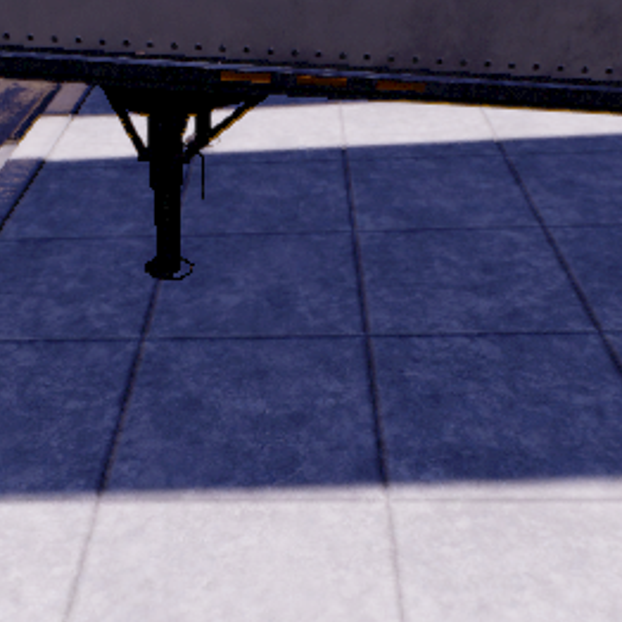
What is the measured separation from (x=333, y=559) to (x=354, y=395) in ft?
3.44

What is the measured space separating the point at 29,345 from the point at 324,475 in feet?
6.35

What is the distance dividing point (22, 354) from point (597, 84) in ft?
10.8

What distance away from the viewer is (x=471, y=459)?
3.41 m

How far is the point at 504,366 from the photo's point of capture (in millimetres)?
3998

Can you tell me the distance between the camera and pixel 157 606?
2710mm

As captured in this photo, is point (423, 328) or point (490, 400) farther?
point (423, 328)

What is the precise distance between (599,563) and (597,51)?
251 centimetres

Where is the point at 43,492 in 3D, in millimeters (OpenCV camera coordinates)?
(-1192, 815, 3212)

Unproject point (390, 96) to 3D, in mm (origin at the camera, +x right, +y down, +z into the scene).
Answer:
(386, -1062, 4130)

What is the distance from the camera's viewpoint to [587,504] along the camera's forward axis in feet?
10.4

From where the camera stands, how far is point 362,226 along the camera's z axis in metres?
5.36

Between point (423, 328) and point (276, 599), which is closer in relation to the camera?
point (276, 599)

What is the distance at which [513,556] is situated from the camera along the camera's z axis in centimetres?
294

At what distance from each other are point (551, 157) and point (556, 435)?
10.9ft

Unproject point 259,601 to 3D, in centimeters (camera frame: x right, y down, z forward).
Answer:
(-20, 111, 274)

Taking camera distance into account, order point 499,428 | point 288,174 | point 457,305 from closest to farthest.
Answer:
point 499,428 → point 457,305 → point 288,174

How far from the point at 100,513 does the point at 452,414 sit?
1.71 m

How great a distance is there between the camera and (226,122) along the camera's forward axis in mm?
4338

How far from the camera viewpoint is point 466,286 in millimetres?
4683

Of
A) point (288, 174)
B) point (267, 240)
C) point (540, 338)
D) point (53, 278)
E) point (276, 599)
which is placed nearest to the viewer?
point (276, 599)

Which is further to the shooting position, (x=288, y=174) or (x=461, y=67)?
(x=288, y=174)

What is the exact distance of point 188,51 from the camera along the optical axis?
3992 millimetres
